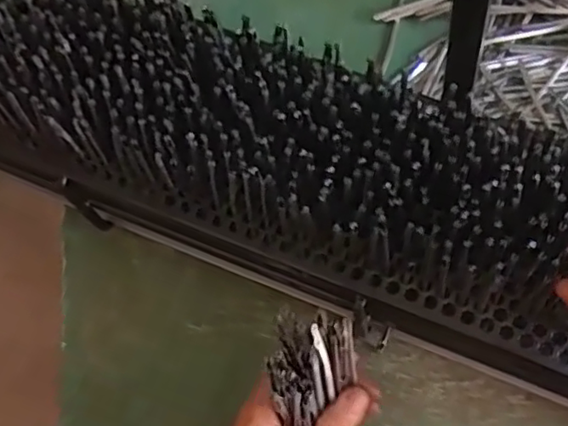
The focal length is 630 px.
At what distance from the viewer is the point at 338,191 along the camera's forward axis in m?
0.357

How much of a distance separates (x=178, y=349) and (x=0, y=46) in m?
0.227

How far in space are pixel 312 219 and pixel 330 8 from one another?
29.9cm

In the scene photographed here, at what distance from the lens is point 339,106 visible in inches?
14.86

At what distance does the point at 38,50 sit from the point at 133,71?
6.8 centimetres

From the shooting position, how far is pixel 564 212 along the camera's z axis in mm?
326

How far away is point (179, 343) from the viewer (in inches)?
18.24

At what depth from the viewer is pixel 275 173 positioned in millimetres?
369

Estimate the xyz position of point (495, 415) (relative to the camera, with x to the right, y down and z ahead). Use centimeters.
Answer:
(14.4, 13.8, 40.3)

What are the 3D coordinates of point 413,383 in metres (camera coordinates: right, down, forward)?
(0.091, 0.119, 0.421)

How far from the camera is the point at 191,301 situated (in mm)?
475

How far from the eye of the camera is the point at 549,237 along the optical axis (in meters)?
0.321

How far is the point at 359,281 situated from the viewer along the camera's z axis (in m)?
0.371

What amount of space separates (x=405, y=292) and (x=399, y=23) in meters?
0.285

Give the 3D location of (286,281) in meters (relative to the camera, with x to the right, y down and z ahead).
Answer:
(0.004, 0.046, 0.417)

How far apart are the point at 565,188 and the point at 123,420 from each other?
1.069ft

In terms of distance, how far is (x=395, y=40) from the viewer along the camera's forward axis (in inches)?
21.68

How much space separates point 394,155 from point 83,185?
213 mm
